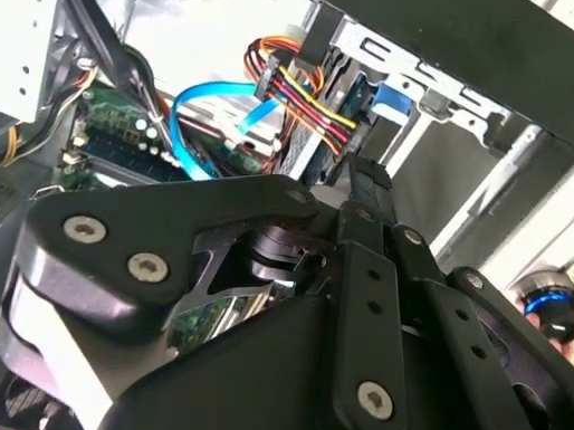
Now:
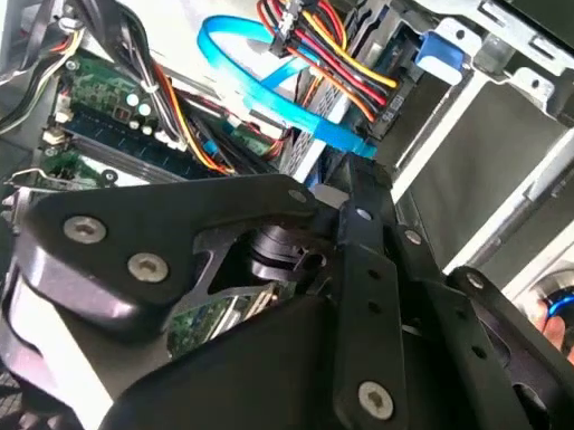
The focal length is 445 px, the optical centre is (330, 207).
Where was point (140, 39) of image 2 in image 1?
[146, 76]
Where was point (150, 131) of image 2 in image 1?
[156, 151]
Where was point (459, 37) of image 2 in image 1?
[405, 87]
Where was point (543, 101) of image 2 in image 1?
[479, 135]
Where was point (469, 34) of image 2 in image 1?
[413, 84]
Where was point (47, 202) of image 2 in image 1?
on the gripper
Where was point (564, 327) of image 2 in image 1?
[539, 324]
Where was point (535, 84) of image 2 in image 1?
[471, 122]
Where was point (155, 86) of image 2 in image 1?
[161, 117]
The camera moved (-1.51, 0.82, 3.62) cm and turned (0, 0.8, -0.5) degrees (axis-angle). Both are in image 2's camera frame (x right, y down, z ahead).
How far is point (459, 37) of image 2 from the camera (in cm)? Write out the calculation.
In image 1: (405, 87)
Lens distortion: small
Corrected for the turn = (405, 87) rotated by (0, -0.8, 0.5) degrees = (400, 88)
Parallax in x = 400 − 459 = -59 px
Pixels from centre = 400 − 330 = 70 px
Depth = (focal length × move right − pixels from centre × move ahead) ÷ parallax = (445 × (-1.51) − 70 × 3.62) ÷ (-59) = (-671.95 − 253.4) ÷ (-59) = -925.35 ÷ (-59) = 15.7 cm
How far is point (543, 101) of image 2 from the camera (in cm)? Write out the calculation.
In image 1: (479, 135)
Lens distortion: small
Corrected for the turn = (479, 135) rotated by (0, -0.8, 0.5) degrees = (473, 137)
Parallax in x = 473 − 543 = -70 px
Pixels from centre = 473 − 330 = 143 px
Depth = (focal length × move right − pixels from centre × move ahead) ÷ parallax = (445 × (-1.51) − 143 × 3.62) ÷ (-70) = (-671.95 − 517.66) ÷ (-70) = -1189.61 ÷ (-70) = 17.0 cm
